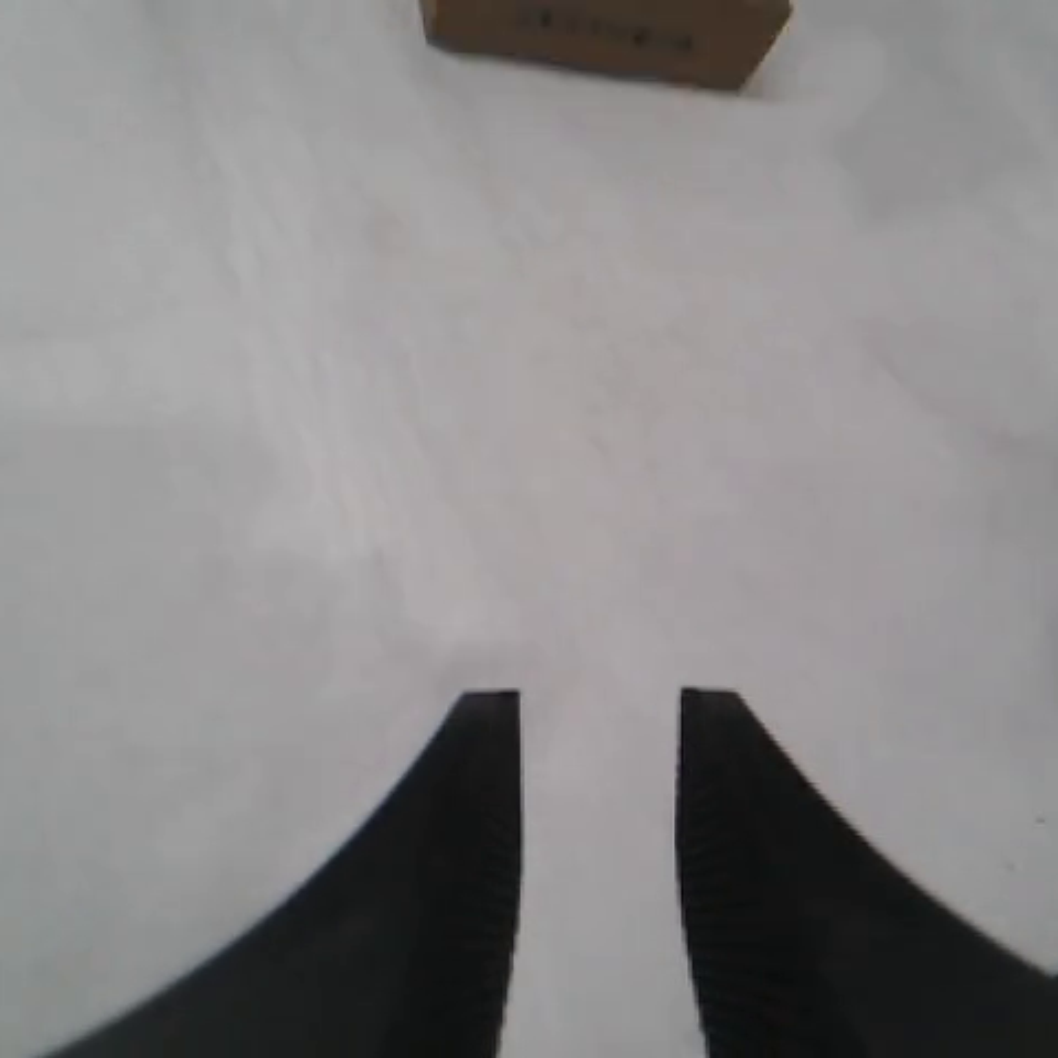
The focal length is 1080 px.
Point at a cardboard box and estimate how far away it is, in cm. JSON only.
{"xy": [697, 42], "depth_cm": 46.6}
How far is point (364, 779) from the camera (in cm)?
31.8
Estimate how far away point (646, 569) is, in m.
0.382
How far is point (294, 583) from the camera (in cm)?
33.5
